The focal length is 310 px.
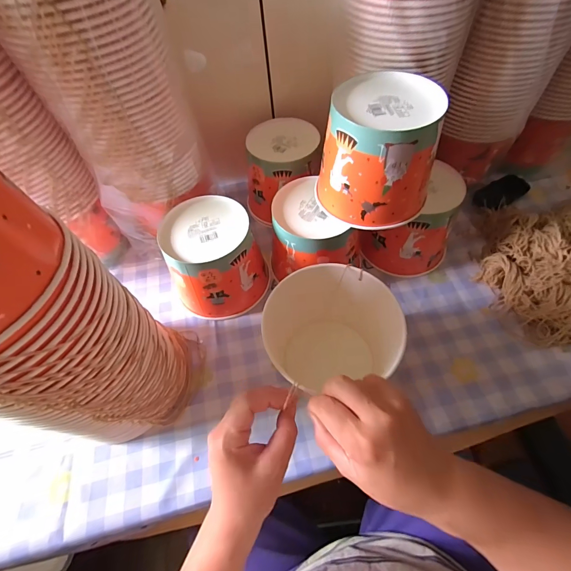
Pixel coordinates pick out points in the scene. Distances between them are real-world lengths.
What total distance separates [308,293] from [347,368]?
103mm

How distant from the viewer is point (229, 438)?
0.266 m

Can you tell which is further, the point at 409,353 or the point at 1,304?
the point at 409,353

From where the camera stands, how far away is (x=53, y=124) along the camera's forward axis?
16.52 inches

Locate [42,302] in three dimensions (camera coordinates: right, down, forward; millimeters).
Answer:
(-175, 12, 233)

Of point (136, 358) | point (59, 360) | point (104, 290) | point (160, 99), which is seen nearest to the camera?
point (59, 360)

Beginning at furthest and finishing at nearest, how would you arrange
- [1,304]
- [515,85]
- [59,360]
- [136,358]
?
[515,85], [136,358], [59,360], [1,304]

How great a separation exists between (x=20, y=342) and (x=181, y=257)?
228mm

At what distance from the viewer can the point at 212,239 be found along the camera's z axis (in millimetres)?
453

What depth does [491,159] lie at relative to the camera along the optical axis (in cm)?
54.1

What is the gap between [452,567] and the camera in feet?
1.294

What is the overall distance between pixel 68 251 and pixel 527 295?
601 mm

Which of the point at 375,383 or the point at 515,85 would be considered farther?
the point at 515,85

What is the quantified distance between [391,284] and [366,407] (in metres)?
0.329

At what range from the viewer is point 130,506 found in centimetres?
39.4

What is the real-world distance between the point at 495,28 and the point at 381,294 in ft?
1.256

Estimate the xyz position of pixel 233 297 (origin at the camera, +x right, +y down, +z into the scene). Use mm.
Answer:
(-81, 17, 490)

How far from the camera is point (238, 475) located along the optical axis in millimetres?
262

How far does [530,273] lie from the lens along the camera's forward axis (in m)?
0.482

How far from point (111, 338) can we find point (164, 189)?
0.263m

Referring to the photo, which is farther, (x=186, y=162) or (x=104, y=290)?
(x=186, y=162)

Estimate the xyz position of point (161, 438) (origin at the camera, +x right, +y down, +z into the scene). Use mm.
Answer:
(-168, 207, 436)

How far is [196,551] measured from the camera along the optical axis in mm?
280
